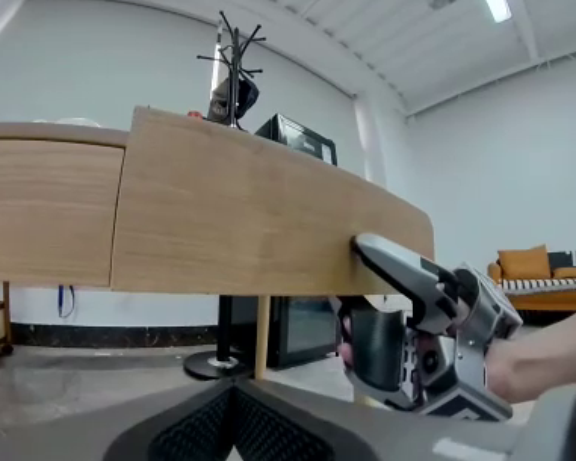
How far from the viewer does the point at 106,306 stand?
0.76 meters

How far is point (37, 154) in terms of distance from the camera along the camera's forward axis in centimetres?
11.3

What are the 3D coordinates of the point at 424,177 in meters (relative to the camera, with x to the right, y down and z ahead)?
(1.924, -0.777, 3.160)

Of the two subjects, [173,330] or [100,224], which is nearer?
[100,224]

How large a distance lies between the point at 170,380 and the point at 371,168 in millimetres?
2705

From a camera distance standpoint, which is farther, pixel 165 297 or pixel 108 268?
pixel 165 297

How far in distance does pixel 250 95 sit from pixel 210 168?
41.51 inches

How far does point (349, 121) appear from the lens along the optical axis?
2.68 metres

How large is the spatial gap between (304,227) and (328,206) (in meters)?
0.03

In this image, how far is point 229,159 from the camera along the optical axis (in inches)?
6.14

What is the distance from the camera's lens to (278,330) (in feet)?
2.65

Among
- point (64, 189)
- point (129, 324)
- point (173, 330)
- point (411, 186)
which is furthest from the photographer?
point (411, 186)

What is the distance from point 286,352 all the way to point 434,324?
0.75 metres

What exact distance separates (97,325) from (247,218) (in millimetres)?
1048

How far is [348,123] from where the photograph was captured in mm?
2655

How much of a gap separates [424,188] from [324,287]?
354.5 cm

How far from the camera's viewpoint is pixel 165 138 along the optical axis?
13.3 cm

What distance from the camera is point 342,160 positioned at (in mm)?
2378

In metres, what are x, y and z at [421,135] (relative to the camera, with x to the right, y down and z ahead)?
(1.987, -1.433, 3.262)

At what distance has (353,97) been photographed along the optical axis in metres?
2.88

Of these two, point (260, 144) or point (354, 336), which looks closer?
point (260, 144)

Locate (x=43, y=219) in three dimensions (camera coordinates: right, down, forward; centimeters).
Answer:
(-18.0, -1.7, 11.2)

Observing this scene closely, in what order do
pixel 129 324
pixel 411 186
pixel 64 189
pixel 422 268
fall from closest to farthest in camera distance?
pixel 64 189
pixel 422 268
pixel 129 324
pixel 411 186
